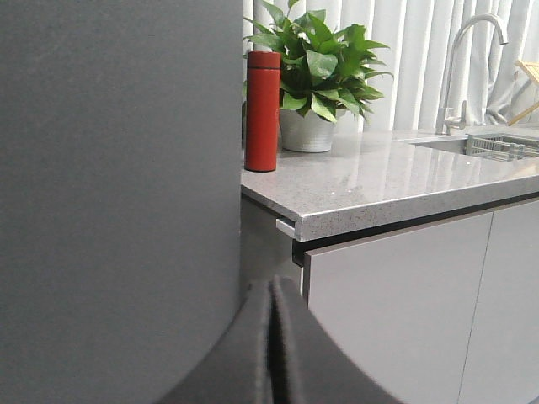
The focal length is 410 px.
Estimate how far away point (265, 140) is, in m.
0.881
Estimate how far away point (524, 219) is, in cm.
97.5
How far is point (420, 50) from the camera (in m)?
1.531
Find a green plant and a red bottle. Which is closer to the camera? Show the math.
Green plant: at (326, 71), depth ≈ 97.3 cm
Red bottle: at (263, 63), depth ≈ 83.3 cm
Comparison: 83.3 < 97.3
Closer: red bottle
